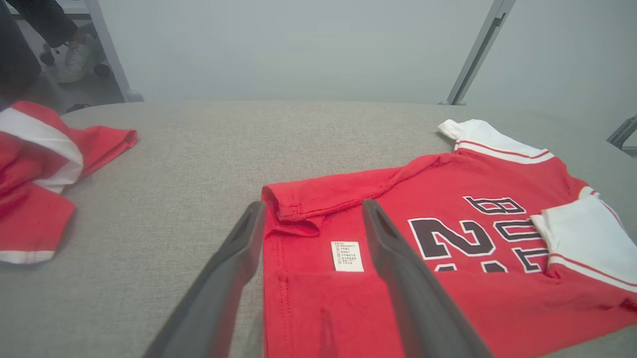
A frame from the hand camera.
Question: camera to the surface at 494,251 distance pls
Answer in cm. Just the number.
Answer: 23.6

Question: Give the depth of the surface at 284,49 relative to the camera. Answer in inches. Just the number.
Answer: 25.5

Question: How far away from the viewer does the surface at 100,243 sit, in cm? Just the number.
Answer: 20.6

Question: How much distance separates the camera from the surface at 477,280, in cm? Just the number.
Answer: 20.3

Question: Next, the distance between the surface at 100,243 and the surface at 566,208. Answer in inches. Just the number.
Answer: 19.0

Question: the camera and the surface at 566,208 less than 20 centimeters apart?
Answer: nope

